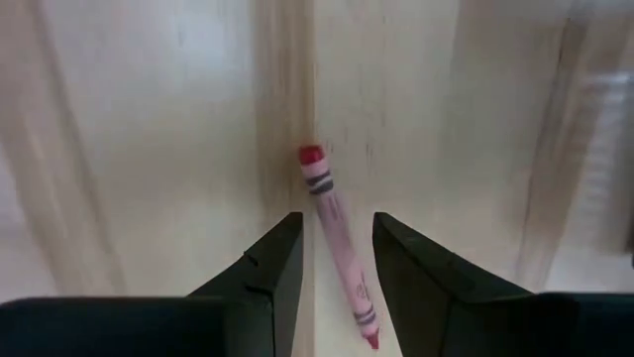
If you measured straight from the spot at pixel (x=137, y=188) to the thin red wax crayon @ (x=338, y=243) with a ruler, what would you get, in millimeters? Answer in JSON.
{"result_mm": 74}
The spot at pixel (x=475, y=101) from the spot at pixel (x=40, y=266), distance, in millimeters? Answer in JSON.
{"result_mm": 166}
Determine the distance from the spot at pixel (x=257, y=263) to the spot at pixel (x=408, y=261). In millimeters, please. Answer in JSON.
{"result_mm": 36}
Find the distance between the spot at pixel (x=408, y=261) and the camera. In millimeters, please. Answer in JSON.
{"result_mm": 79}
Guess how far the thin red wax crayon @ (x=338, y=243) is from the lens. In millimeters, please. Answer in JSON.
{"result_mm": 122}
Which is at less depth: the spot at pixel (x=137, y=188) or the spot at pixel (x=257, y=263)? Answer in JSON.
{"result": "spot at pixel (x=257, y=263)"}
